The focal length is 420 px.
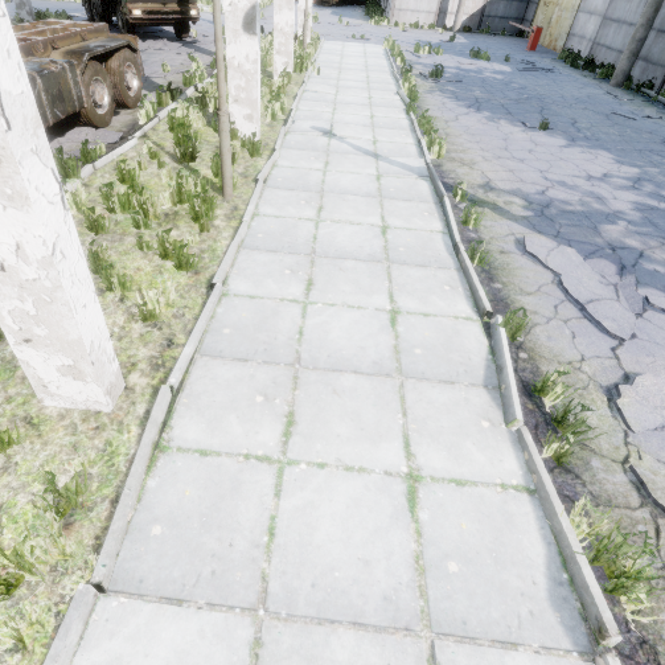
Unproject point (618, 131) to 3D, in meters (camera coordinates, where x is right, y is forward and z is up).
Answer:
(7.57, 11.38, 5.40)

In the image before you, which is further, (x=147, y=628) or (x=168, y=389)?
(x=168, y=389)

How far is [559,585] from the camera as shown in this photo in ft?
9.89

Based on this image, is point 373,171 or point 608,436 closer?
point 608,436

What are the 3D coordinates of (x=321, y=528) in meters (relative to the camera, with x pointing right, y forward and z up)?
(-0.09, 3.08, -1.35)

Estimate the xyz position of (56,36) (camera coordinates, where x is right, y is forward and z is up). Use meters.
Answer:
(-5.41, 7.47, 5.80)

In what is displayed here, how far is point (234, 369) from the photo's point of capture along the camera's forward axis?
4.03 metres

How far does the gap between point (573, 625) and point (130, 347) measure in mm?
4028

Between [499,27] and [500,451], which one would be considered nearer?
[500,451]

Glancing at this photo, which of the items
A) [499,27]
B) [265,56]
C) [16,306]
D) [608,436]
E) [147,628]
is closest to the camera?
[147,628]

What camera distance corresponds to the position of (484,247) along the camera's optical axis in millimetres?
6168

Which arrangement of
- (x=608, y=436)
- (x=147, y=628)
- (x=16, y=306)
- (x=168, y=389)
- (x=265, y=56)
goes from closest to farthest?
(x=147, y=628), (x=16, y=306), (x=168, y=389), (x=608, y=436), (x=265, y=56)

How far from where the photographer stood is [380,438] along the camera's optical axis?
3661 mm

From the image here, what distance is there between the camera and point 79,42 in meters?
8.17

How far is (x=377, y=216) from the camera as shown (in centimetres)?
659

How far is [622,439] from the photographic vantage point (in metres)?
3.93

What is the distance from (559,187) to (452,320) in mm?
5109

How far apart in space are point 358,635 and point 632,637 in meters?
1.66

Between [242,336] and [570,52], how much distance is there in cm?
2465

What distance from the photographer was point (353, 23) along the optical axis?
2682 centimetres

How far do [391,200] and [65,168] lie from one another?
524cm

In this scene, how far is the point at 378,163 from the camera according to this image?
825 centimetres

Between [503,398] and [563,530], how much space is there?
46.4 inches
